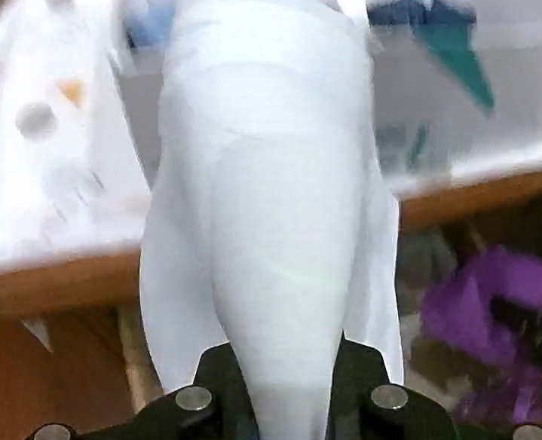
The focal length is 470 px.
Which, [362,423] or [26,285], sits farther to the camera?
[26,285]

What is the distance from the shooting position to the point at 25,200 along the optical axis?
0.28 metres

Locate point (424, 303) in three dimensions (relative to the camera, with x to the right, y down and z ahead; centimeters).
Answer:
(11.5, 6.4, 33.5)

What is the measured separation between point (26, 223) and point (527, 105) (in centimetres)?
33.2

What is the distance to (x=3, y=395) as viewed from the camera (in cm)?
65.2

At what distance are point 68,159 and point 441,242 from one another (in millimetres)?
370

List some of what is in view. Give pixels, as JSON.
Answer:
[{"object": "white underwear", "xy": [266, 159]}]

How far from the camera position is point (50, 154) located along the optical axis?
29.9 centimetres

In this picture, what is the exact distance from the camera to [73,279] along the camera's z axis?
25.9 cm

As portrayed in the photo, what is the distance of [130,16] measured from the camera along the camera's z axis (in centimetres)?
24.1

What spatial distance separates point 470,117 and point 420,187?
0.183 ft

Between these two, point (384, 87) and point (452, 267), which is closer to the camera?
point (384, 87)

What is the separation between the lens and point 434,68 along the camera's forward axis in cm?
21.8

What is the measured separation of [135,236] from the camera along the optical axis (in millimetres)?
267

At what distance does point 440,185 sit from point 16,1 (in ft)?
1.53

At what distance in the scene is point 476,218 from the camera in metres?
0.45

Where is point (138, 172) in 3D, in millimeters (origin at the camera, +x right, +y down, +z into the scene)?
(-86, -30, 293)

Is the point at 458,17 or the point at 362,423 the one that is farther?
the point at 458,17
